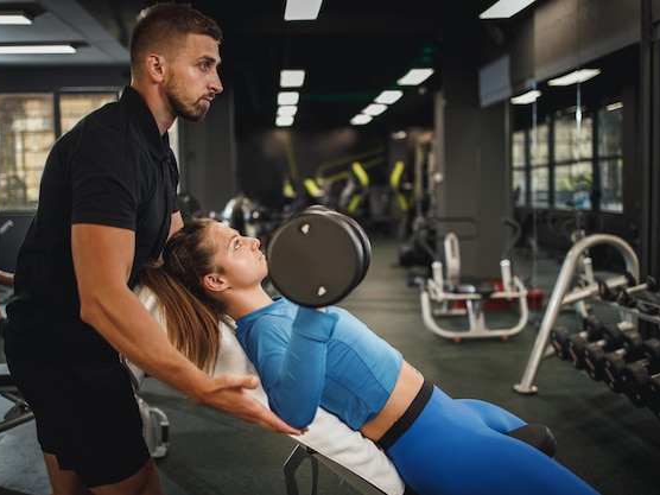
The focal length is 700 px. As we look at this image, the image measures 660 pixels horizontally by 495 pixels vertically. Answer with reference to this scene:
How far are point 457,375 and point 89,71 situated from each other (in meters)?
6.35

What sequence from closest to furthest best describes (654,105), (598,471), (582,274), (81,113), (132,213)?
(132,213), (598,471), (654,105), (582,274), (81,113)

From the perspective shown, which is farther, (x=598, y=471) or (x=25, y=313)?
(x=598, y=471)

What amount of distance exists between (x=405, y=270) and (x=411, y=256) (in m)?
0.25

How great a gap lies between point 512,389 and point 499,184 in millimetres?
3496

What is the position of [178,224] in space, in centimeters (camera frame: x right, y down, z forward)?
(-32, -5, 151)

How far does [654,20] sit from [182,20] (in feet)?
10.3

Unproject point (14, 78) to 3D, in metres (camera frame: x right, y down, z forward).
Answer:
(-3.70, -1.98, 8.32)

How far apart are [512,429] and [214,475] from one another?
151cm

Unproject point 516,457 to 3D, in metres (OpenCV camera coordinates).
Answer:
(0.33, 0.37, 1.24)

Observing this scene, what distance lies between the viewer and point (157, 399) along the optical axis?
11.9 feet

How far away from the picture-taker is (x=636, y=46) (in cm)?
384

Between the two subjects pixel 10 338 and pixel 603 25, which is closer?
pixel 10 338

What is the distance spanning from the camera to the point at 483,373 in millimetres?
3985

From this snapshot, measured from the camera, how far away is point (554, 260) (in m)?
7.46

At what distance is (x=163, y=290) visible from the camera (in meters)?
1.34

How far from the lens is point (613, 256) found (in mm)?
5082

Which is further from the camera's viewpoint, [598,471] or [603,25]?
[603,25]

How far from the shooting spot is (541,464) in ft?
4.04

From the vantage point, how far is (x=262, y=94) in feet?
45.7

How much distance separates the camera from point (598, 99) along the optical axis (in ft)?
15.0

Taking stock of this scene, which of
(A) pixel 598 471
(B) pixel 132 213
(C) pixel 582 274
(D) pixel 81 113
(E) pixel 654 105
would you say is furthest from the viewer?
(D) pixel 81 113

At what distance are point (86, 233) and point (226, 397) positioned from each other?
1.09 ft
